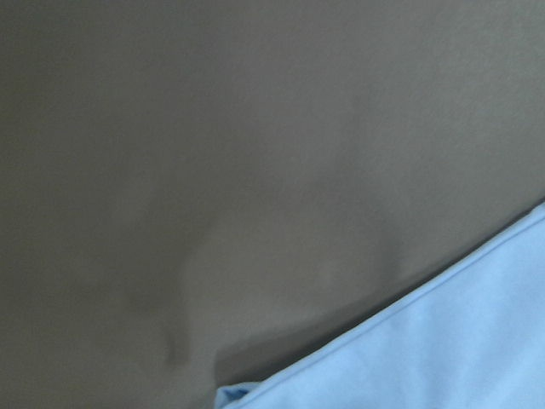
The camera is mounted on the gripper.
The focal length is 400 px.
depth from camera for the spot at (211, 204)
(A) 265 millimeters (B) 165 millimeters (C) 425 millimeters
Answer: (B) 165 millimeters
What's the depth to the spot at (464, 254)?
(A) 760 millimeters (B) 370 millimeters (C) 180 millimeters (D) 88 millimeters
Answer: (C) 180 millimeters
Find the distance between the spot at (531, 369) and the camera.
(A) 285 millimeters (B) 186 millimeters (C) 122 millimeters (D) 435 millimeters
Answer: (B) 186 millimeters
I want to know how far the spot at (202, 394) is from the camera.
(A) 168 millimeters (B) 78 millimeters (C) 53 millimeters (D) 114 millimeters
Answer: (A) 168 millimeters
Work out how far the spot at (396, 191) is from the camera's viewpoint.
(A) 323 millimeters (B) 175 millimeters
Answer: (B) 175 millimeters
